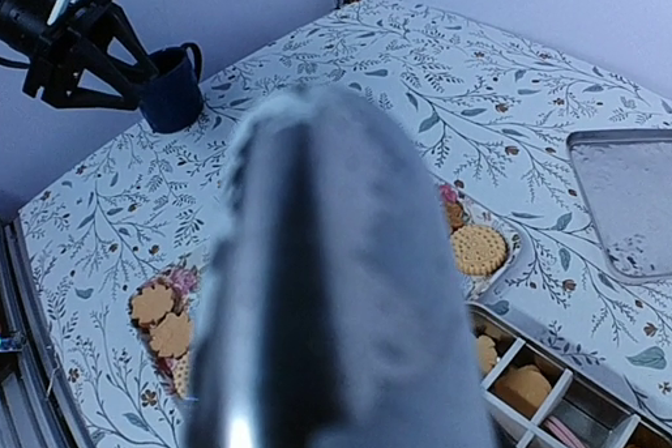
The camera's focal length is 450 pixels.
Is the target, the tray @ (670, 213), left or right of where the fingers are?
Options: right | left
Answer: right
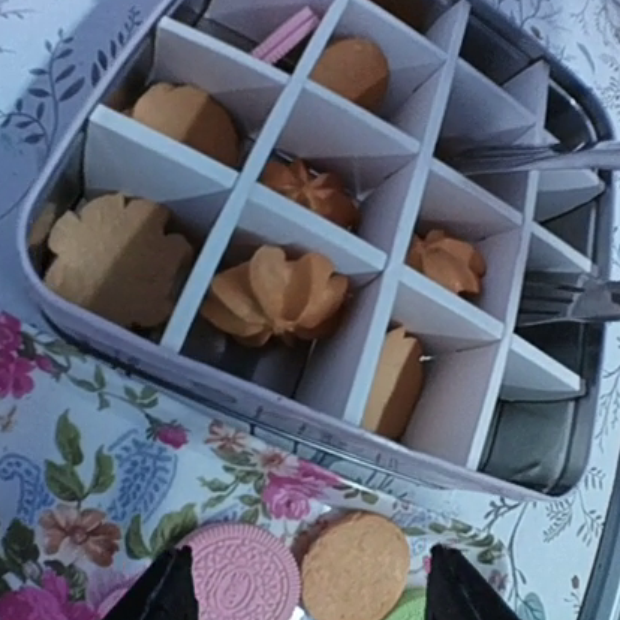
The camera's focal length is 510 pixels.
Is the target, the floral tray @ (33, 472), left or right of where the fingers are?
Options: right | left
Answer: left
